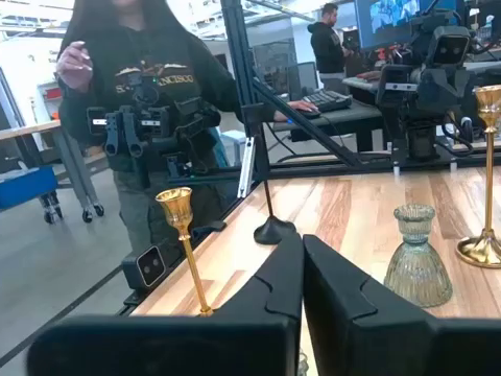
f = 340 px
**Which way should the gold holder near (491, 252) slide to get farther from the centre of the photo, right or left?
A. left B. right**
B

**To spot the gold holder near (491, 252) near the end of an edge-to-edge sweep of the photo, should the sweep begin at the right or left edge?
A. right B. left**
B

